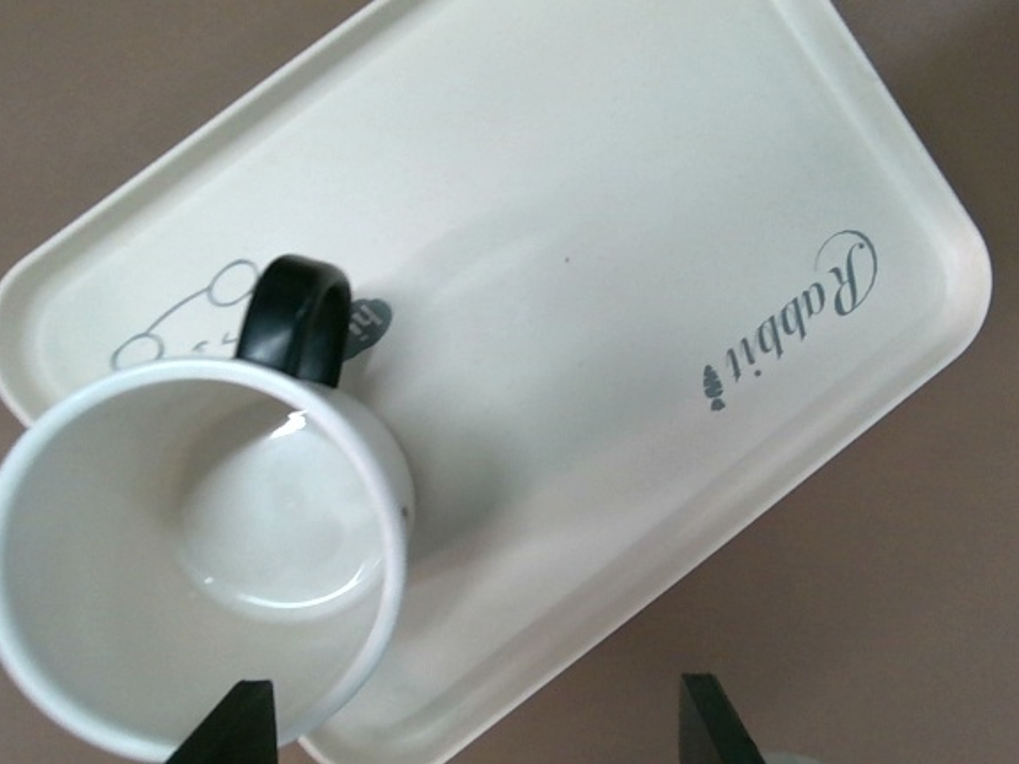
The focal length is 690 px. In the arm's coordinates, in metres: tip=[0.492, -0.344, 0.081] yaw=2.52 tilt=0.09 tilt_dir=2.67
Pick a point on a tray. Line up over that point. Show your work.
Tray: pixel (660, 213)
Spot straight below the gripper: (476, 586)
Gap right in the picture ≈ 0.071 m
Gap up in the picture ≈ 0.133 m
Picture right, in the arm's axes = (cos(yaw), sin(yaw)) = (cos(2.52), sin(2.52)) = (-0.813, 0.582)
Picture up, in the arm's axes = (-sin(yaw), cos(yaw)) = (-0.582, -0.813)
Move = gap right × picture right + gap up × picture up = 0.071 × (-0.813, 0.582) + 0.133 × (-0.582, -0.813) = (-0.135, -0.067) m
Target = tip + move = (0.492, -0.344) + (-0.135, -0.067) = (0.357, -0.411) m
Length of the move = √((-0.135)² + (-0.067)²) = 0.151 m
Lined up before the move (within 0.02 m)? 0.151 ≥ 0.02, so no
